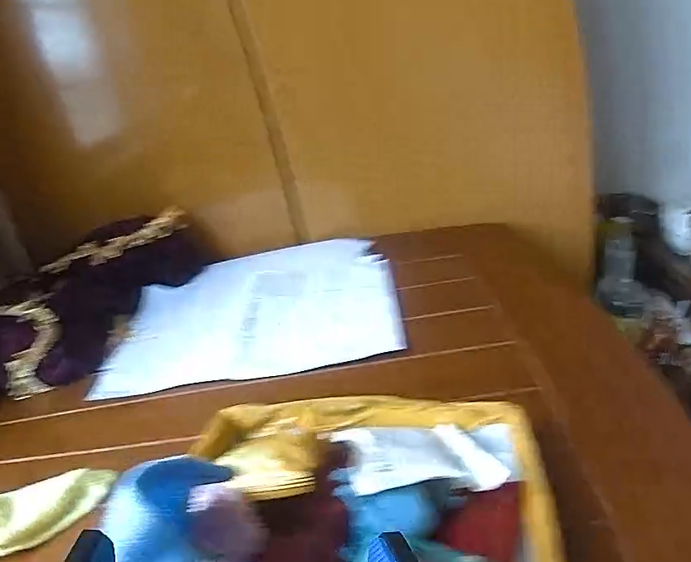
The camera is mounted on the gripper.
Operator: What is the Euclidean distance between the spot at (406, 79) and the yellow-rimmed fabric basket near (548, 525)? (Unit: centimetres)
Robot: About 53.3 centimetres.
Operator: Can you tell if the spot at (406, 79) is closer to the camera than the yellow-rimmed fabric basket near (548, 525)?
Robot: No.
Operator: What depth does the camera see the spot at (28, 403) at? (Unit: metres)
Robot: About 0.431 metres.
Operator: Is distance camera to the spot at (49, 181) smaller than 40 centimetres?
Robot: No.
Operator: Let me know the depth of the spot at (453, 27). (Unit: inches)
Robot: About 22.8 inches.
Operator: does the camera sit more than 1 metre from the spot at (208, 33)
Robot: No.
